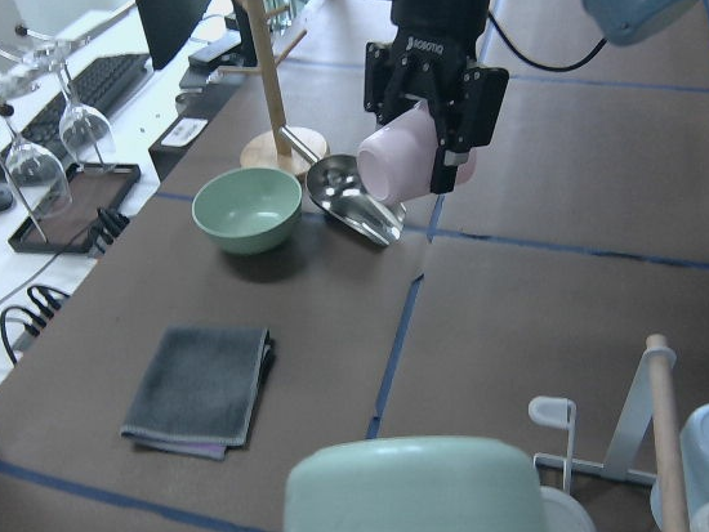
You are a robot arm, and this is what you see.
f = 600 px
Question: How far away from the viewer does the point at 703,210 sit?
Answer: Approximately 28.9 inches.

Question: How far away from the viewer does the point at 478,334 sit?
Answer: Approximately 24.7 inches.

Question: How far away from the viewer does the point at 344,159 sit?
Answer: Approximately 31.2 inches.

